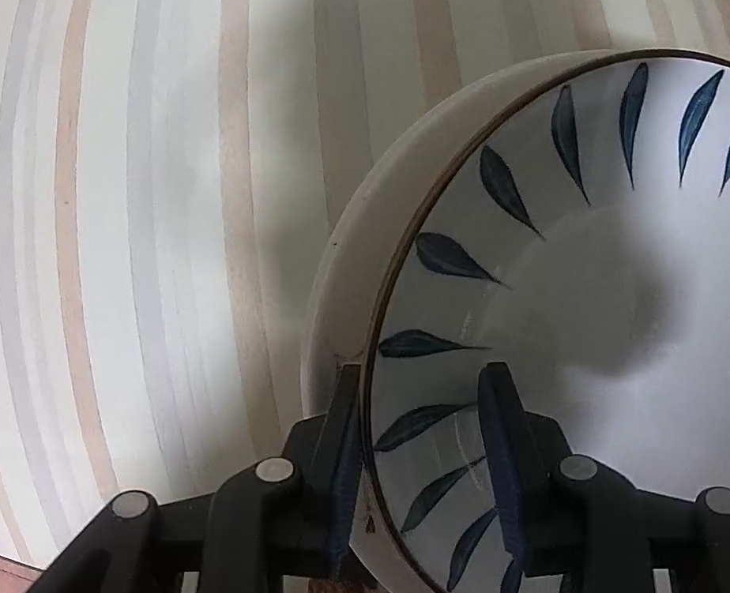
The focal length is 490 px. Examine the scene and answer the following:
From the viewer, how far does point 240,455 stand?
8.40 inches

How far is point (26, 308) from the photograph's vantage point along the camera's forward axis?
0.220 metres

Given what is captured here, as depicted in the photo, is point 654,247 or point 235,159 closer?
point 654,247

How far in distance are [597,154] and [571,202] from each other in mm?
18

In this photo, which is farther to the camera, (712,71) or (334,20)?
(334,20)

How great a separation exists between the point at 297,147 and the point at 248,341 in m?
0.087

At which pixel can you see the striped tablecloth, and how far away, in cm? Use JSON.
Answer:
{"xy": [141, 149], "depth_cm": 20.6}

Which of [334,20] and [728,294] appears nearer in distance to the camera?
[728,294]

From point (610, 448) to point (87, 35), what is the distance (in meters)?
0.312

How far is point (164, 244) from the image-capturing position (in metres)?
0.208

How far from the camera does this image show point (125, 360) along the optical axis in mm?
214

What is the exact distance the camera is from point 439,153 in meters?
0.129

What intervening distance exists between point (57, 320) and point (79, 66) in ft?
0.437

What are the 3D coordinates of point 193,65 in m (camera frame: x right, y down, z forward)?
(-0.084, -0.107, 0.202)

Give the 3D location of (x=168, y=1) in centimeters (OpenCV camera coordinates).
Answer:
(-10.6, -14.6, 20.1)

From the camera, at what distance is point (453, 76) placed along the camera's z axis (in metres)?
0.194

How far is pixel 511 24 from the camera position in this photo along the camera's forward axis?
0.628 feet

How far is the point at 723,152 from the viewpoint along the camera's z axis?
0.127 metres
